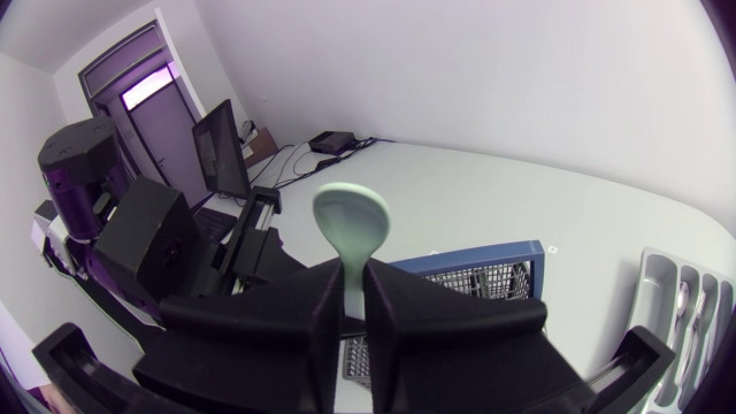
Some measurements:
The distance between the camera and the spot at pixel column 432, row 109 comes out to 76.8 cm.
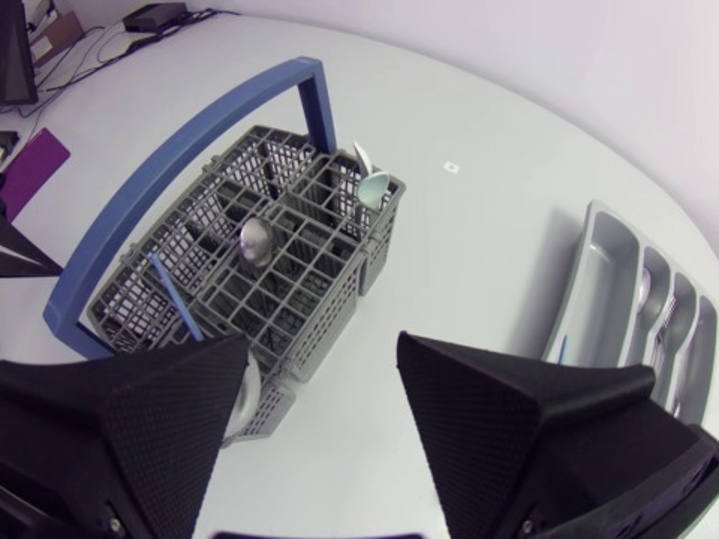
The distance between the camera and the spot at pixel column 268, row 65 comes out to 53.1 cm.
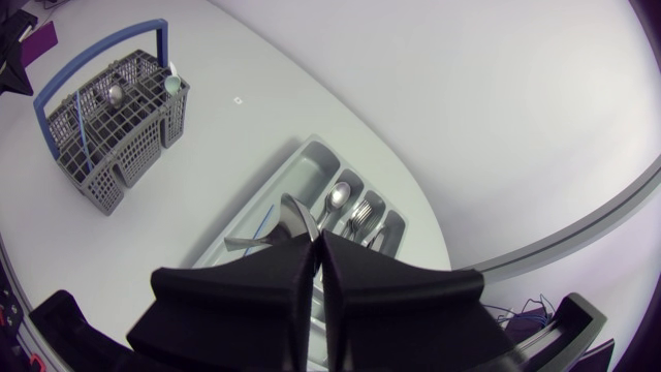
The distance between the camera and the spot at pixel column 263, row 213 comes out to 39.5 cm.
